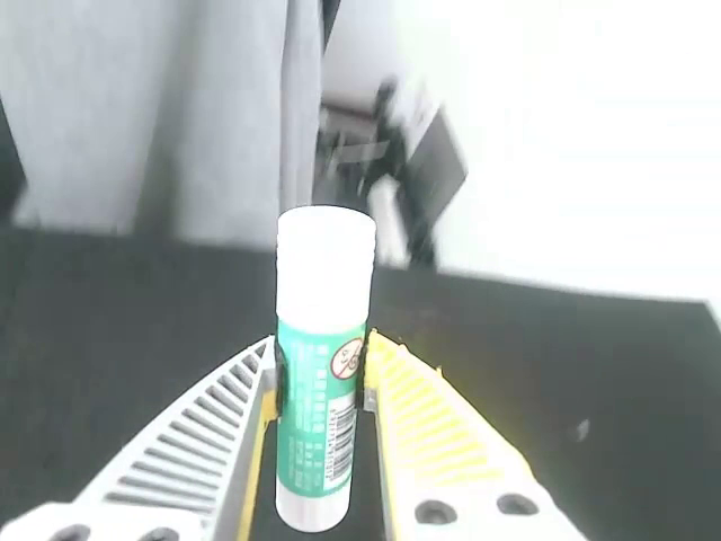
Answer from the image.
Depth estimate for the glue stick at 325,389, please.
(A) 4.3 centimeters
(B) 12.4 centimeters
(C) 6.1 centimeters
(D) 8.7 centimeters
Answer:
B
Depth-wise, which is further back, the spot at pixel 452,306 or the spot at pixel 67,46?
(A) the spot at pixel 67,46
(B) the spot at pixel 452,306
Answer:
B
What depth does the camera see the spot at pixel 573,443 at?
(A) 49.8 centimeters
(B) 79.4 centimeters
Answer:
A
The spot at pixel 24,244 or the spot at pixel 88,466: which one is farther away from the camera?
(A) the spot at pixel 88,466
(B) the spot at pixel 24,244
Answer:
B
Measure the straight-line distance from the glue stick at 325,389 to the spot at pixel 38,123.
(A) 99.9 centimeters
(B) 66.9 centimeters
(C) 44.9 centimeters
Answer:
C
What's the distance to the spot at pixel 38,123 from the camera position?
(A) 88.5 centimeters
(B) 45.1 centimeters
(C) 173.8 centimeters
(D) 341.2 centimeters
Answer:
B
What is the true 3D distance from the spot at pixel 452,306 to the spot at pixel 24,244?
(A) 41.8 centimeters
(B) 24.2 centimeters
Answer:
A
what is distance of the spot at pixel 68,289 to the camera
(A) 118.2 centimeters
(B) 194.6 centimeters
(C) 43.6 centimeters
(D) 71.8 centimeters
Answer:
C
